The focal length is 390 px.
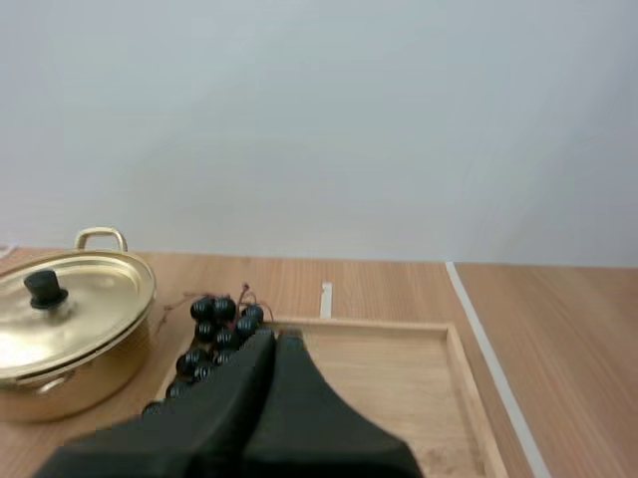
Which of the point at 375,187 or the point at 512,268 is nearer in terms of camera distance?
the point at 375,187

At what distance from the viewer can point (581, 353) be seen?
0.38 m

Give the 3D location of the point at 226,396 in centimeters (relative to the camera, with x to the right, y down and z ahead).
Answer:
(-1.7, 2.8, 7.0)

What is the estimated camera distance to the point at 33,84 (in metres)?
0.42

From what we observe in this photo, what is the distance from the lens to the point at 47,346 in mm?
284

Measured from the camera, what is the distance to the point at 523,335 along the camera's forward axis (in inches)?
15.82

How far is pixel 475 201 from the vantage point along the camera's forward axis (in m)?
0.47

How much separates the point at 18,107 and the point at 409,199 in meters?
0.47

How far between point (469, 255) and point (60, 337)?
1.502 ft

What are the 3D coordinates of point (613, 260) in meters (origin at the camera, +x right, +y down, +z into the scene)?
(0.389, 0.023, 0.510)

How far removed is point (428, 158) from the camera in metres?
0.45

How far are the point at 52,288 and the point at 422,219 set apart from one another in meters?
0.40

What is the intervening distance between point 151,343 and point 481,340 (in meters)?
0.34

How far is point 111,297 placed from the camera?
1.110 feet

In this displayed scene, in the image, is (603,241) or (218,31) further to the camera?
(603,241)

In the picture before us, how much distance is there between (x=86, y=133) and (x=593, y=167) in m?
0.59

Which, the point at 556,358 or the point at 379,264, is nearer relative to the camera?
the point at 556,358

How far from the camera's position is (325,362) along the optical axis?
356 mm

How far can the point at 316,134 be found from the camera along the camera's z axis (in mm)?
440

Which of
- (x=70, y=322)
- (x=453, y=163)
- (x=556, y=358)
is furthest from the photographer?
(x=453, y=163)

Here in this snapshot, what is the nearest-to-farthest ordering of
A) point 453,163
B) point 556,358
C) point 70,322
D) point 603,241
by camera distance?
point 70,322, point 556,358, point 453,163, point 603,241

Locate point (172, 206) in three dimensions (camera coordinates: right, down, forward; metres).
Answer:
(-0.191, -0.047, 0.497)

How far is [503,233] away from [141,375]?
44.5 centimetres
